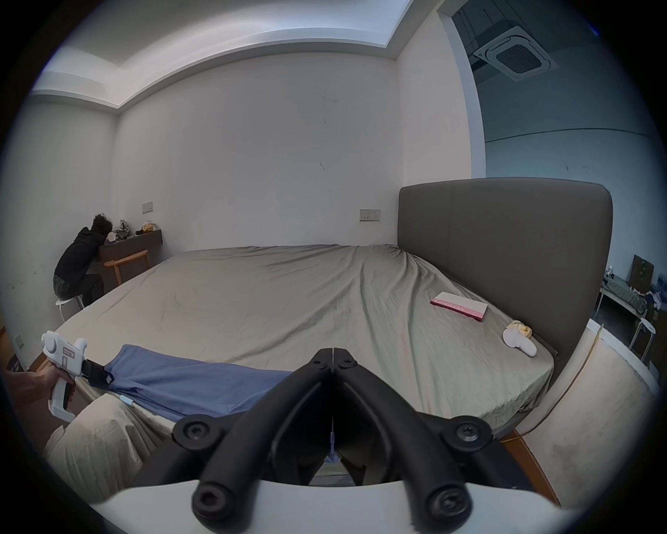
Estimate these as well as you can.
3D dist pixel (359, 223) to pixel (191, 207) (cm) = 150
distance camera to pixel (182, 153) (cm) = 124
pixel (443, 332) distance from viewpoint (cm) = 51
which farther pixel (191, 207) vs pixel (217, 304) = pixel (191, 207)
